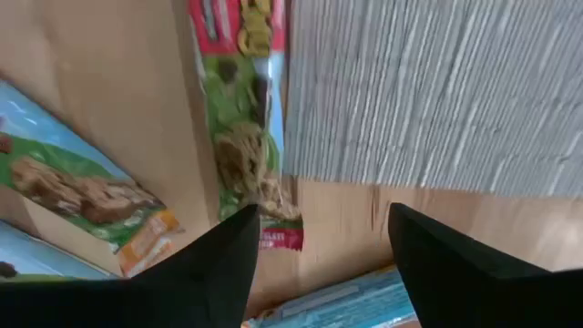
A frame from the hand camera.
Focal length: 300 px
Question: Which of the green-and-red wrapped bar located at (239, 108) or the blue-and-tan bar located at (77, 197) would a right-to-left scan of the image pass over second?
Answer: The blue-and-tan bar.

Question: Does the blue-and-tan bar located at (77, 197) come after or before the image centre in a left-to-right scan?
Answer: Before.

